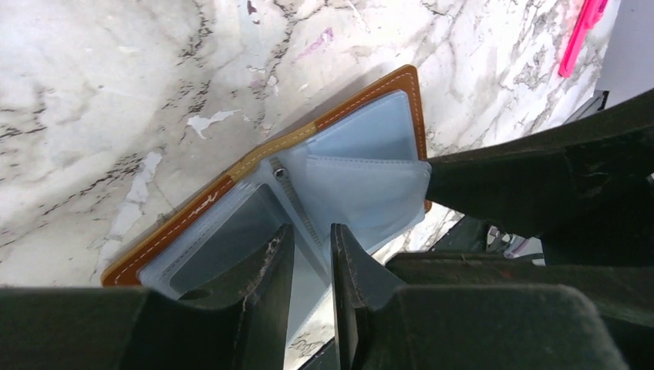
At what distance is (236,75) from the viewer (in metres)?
0.127

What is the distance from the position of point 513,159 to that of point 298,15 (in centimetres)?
10.2

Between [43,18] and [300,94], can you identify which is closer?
[43,18]

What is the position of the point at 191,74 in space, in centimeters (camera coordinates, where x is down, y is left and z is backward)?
(-4.0, 4.8, -11.5)

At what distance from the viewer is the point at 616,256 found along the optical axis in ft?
0.403

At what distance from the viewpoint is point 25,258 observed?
0.100 meters

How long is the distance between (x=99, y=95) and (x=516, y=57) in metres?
0.315

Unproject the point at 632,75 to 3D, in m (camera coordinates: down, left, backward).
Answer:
(-0.179, -0.476, -0.520)

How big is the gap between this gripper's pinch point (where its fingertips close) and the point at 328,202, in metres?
0.015

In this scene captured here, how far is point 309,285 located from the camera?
7.06 inches

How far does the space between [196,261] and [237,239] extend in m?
0.018

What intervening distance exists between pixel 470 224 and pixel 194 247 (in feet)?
0.948

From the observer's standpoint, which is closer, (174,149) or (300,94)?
(174,149)

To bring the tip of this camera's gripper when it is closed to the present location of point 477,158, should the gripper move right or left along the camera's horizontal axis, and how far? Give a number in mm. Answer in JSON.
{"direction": "right", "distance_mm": 65}

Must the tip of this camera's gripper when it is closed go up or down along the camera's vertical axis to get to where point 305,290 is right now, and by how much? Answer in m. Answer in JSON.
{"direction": "down", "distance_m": 0.036}

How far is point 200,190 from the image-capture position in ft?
0.433

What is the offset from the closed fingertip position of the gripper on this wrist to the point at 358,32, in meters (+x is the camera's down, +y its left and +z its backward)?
(-0.094, -0.021, -0.011)

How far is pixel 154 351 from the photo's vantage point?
0.036 m

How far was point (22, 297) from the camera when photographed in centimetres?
3.3

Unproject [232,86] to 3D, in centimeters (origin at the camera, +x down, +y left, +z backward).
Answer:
(-3.9, 3.7, -12.7)

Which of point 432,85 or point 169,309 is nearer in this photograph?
point 169,309

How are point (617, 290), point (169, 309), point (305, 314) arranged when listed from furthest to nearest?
point (305, 314) → point (617, 290) → point (169, 309)

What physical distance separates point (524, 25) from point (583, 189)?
0.218m

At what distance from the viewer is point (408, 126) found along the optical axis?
0.542 feet

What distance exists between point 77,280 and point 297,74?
11.3cm

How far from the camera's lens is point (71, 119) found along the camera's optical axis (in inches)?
3.81

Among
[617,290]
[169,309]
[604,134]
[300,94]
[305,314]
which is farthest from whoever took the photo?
[305,314]
